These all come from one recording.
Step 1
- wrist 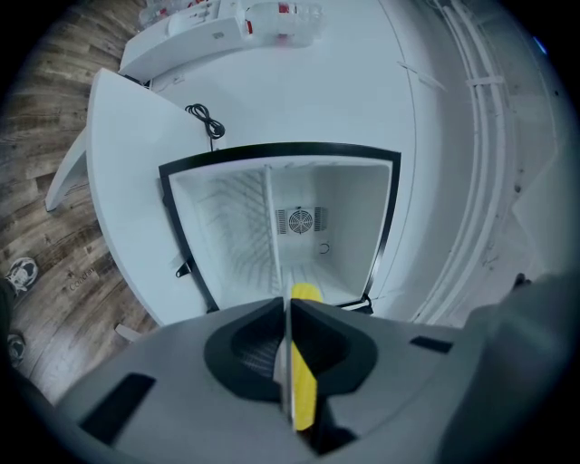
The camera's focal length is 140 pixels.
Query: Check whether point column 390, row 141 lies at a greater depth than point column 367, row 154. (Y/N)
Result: Y
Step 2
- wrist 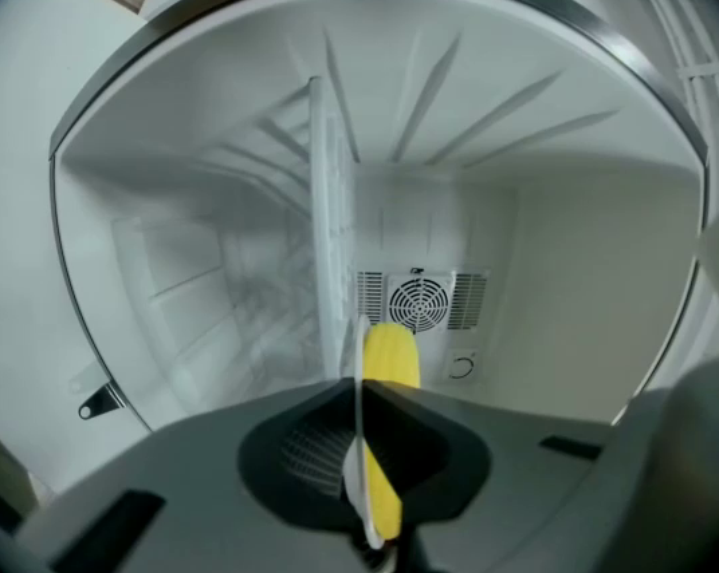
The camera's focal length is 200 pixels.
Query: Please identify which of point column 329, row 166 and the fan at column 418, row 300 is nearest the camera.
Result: point column 329, row 166
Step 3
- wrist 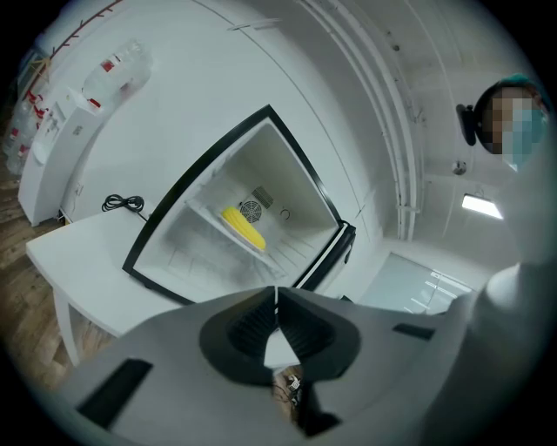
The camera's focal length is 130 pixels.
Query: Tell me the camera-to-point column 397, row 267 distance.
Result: 1883 mm
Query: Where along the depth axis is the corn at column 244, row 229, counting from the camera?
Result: 337 mm
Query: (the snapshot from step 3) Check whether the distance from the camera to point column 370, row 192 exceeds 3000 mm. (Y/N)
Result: N
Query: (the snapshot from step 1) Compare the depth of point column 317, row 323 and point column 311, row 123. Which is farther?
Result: point column 311, row 123
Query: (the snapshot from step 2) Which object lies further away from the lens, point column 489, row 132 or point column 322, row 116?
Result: point column 489, row 132
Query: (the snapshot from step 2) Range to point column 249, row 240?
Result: 242 mm
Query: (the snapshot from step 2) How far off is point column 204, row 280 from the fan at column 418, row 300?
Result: 252 mm
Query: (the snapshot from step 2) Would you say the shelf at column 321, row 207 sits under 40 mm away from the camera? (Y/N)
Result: N
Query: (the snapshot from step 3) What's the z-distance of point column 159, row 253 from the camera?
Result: 250 mm
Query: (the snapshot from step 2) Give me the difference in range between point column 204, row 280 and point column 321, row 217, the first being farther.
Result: 112 mm
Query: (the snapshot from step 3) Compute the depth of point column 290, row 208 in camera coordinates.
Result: 535 mm
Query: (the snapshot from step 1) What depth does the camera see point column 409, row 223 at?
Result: 1038 mm
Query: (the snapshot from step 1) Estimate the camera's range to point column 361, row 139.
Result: 667 mm
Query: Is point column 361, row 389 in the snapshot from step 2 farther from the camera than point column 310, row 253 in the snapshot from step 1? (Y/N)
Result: N
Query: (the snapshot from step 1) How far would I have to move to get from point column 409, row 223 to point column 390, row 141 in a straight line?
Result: 759 mm
